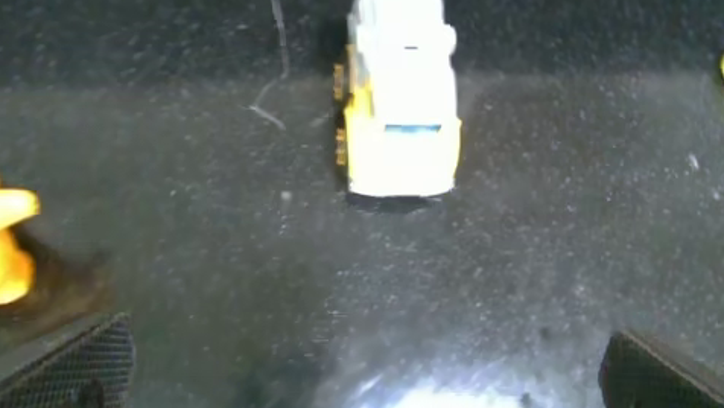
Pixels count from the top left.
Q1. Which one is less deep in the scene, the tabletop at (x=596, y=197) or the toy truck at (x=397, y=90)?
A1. Looking at the tabletop at (x=596, y=197) and the toy truck at (x=397, y=90), the camera sits closer to the toy truck.

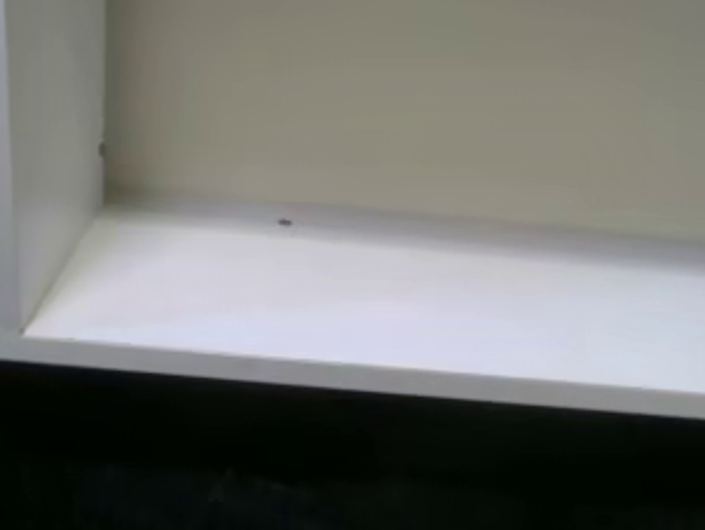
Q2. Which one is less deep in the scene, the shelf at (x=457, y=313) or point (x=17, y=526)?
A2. Looking at the shelf at (x=457, y=313) and point (x=17, y=526), the camera sits closer to point (x=17, y=526).

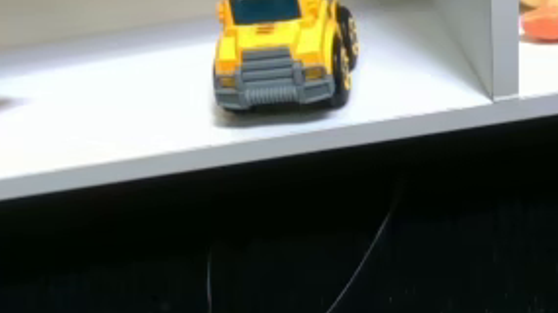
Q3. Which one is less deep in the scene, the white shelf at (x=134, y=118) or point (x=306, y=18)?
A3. Looking at the white shelf at (x=134, y=118) and point (x=306, y=18), the camera sits closer to point (x=306, y=18).

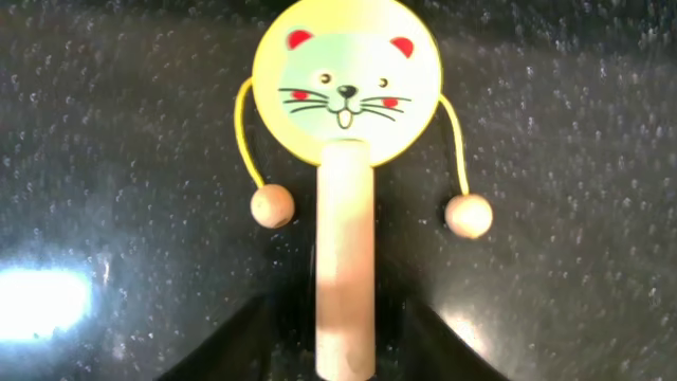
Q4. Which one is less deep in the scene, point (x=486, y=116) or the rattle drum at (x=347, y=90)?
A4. Looking at point (x=486, y=116) and the rattle drum at (x=347, y=90), the camera sits closer to the rattle drum at (x=347, y=90).

